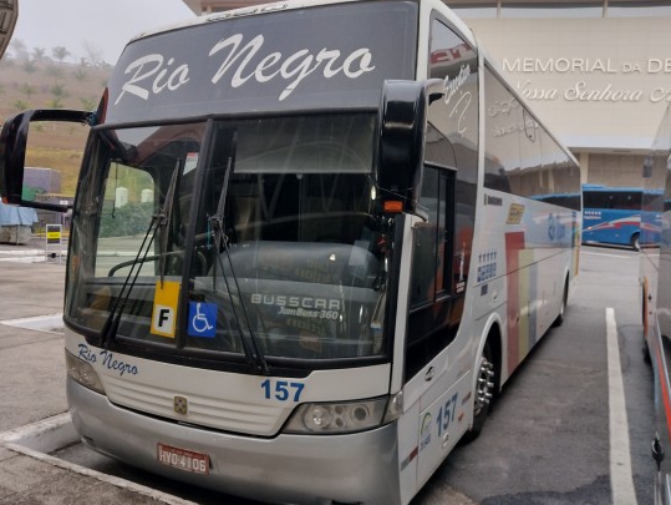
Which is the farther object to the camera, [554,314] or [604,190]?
[604,190]

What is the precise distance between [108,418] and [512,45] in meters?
44.2

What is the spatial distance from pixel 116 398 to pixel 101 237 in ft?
3.51

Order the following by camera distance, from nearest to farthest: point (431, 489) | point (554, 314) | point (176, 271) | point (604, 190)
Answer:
point (176, 271) → point (431, 489) → point (554, 314) → point (604, 190)

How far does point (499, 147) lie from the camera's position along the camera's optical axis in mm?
5393

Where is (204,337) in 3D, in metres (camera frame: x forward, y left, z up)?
(3.29, 0.74, -0.48)

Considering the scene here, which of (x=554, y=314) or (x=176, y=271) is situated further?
(x=554, y=314)

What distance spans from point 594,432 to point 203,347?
4.22 meters

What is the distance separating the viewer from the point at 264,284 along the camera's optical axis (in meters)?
3.28

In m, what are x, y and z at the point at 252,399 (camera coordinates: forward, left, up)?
(3.18, 0.46, -0.81)

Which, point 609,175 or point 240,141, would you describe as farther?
point 609,175

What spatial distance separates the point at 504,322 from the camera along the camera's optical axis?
5.83m

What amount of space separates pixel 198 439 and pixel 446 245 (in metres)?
2.03

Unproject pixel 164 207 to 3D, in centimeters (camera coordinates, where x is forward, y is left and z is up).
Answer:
(354, 105, 27)

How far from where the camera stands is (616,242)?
3328 centimetres

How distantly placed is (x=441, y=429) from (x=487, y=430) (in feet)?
6.19

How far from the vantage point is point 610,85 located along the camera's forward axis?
41.4 metres

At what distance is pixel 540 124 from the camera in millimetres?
7798

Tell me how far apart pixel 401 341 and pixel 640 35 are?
45560mm

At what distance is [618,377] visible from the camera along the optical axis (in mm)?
7764

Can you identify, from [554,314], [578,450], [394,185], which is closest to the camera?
[394,185]

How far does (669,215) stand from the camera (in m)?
3.98

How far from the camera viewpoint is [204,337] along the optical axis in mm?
3292
